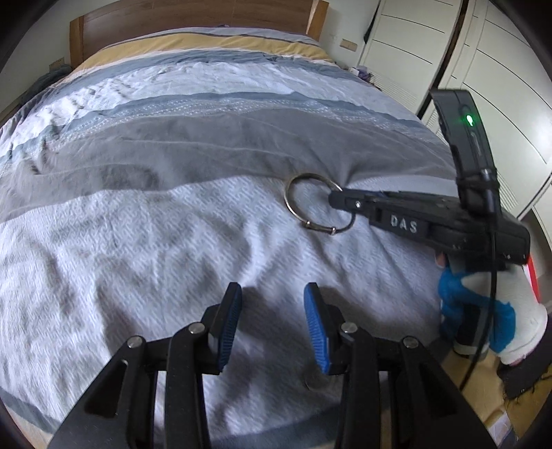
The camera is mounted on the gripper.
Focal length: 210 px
The spot at column 255, row 256 has a depth from the camera of 5.4 inches.
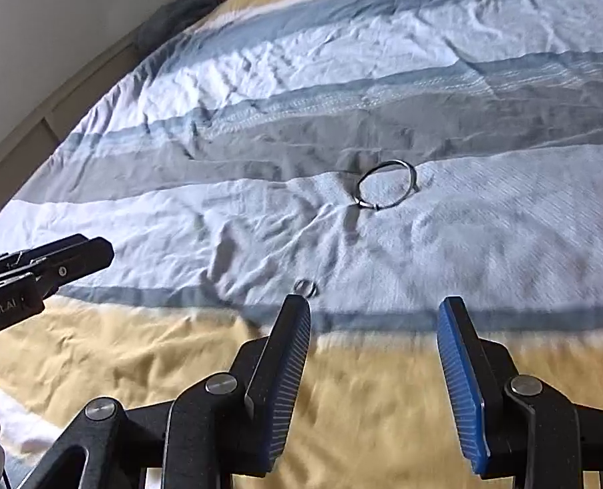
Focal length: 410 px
The spot at column 383, row 241 has a depth from the camera of 14.8 inches.
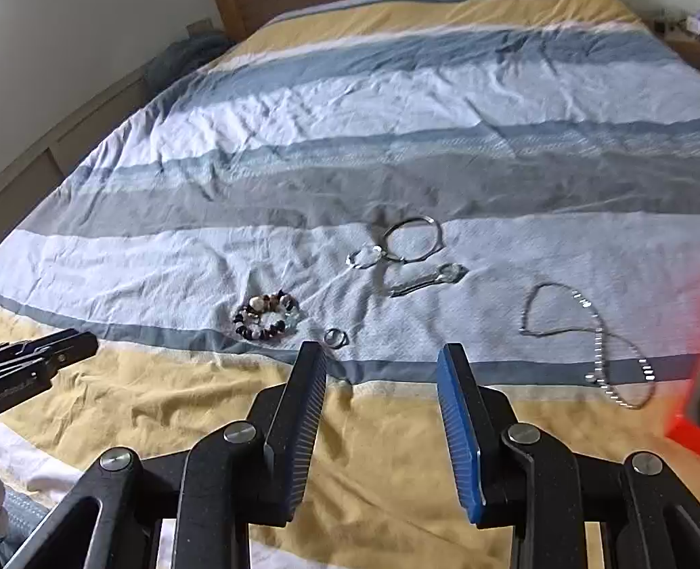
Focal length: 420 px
The spot at column 140, row 183 has a depth from the camera of 31.4 inches.
